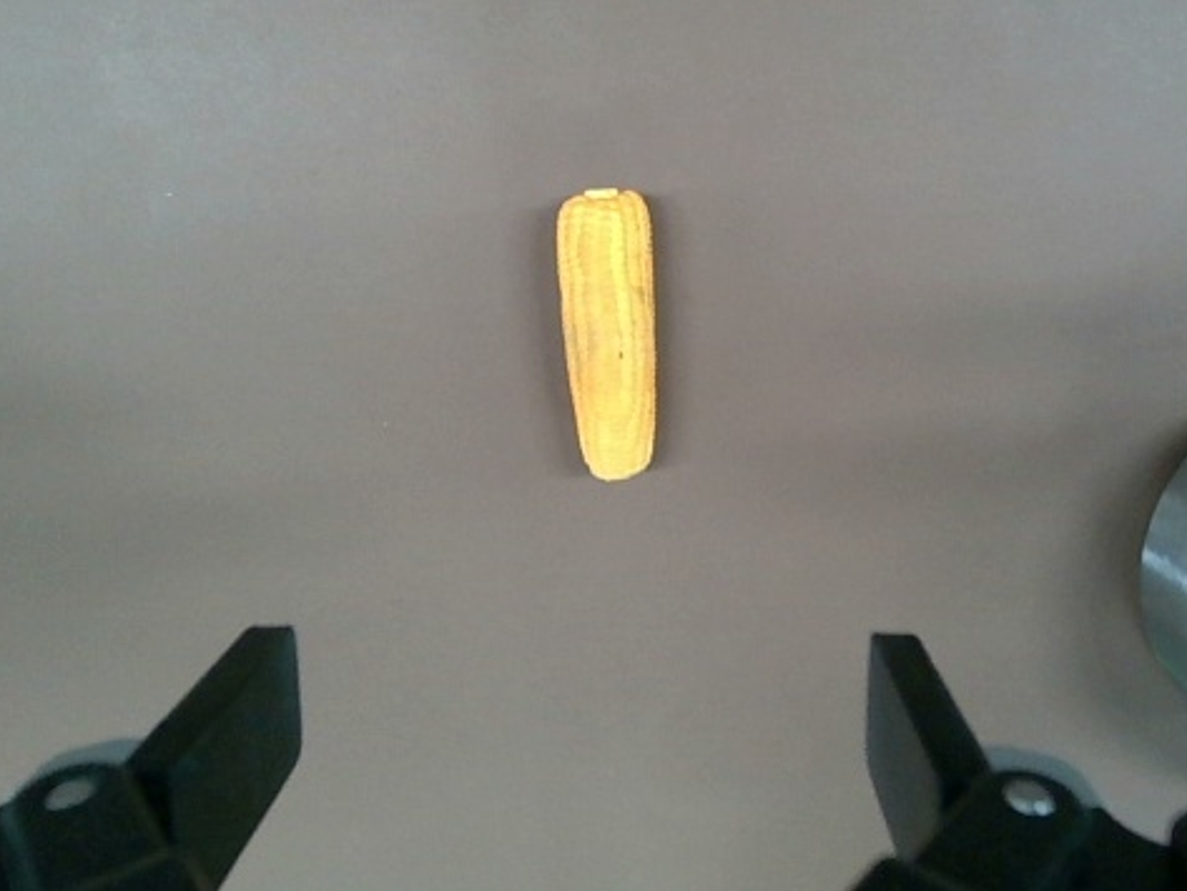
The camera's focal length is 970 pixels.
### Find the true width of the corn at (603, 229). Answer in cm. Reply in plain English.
The true width of the corn at (603, 229) is 4.6cm.

